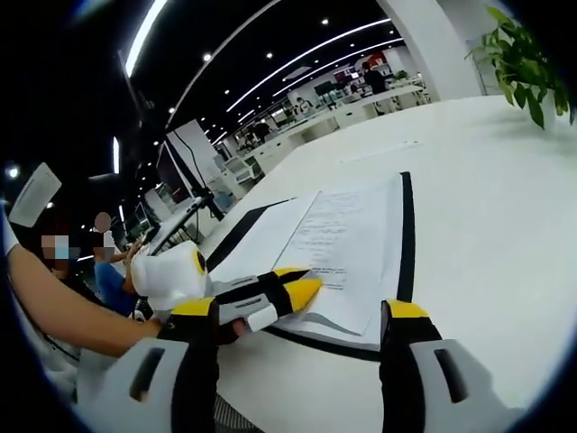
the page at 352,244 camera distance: 23.9 centimeters
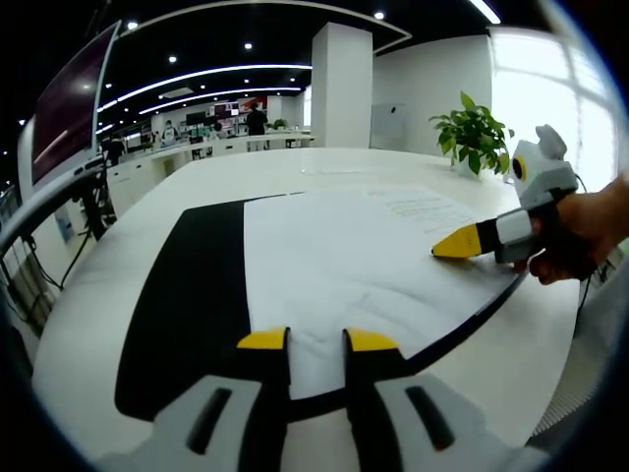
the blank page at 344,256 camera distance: 19.0 centimeters
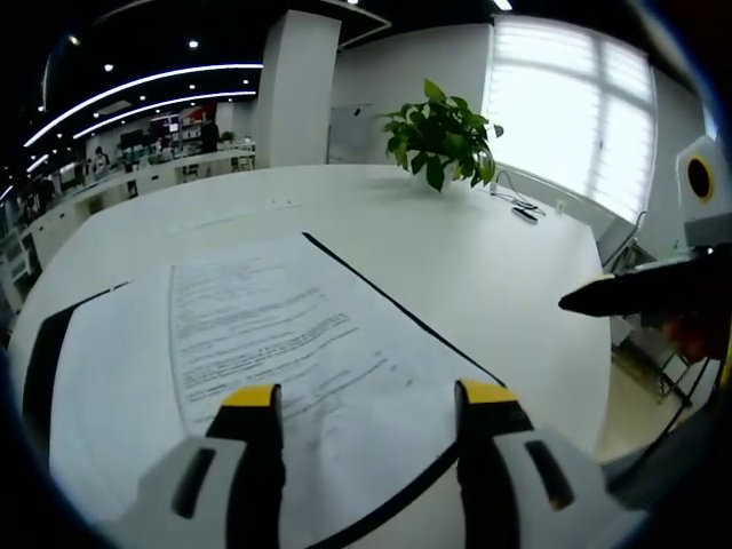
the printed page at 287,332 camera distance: 16.8 centimeters
